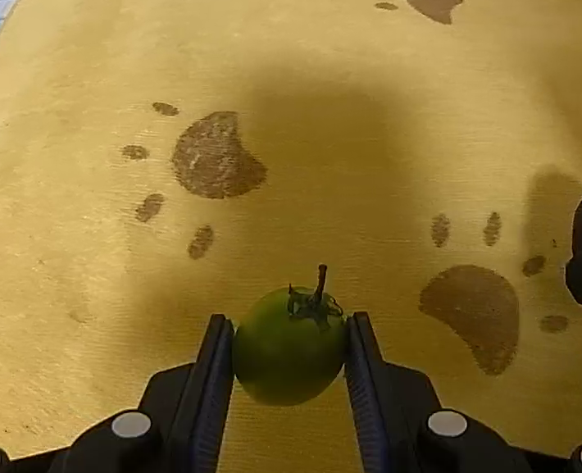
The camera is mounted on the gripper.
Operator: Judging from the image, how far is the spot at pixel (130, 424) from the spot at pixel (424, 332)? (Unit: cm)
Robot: 12.6
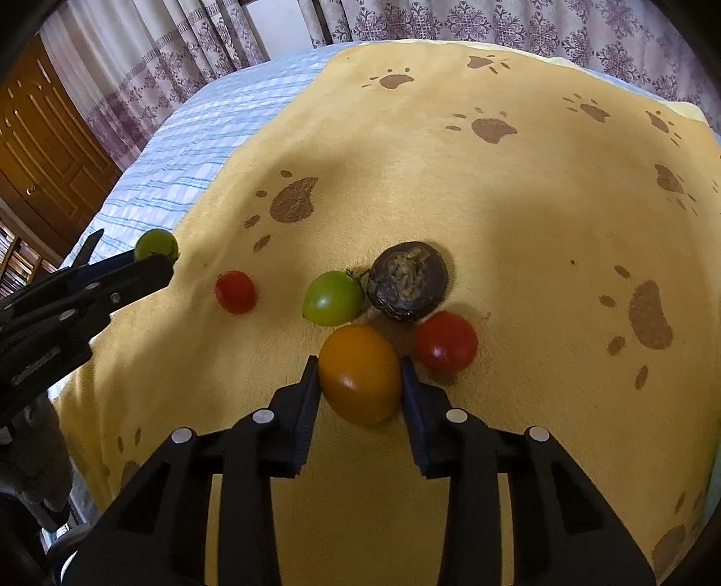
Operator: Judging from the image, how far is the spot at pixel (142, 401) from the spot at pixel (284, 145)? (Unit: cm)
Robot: 25.0
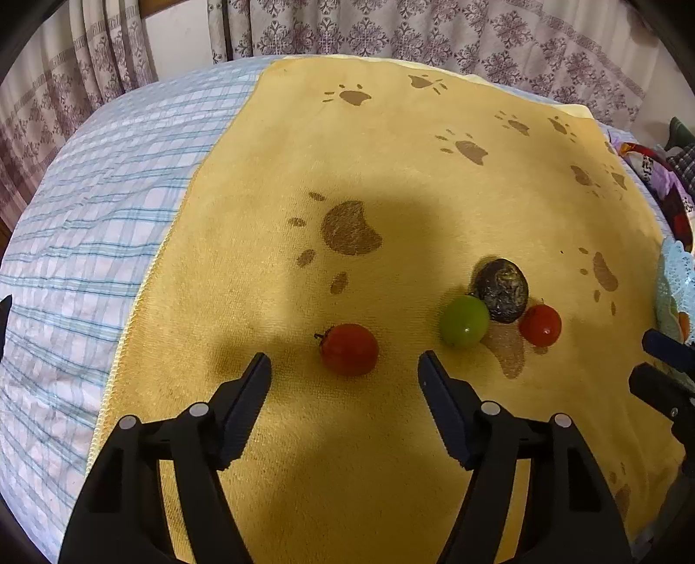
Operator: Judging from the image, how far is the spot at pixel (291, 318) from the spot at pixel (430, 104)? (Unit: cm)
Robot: 31.4
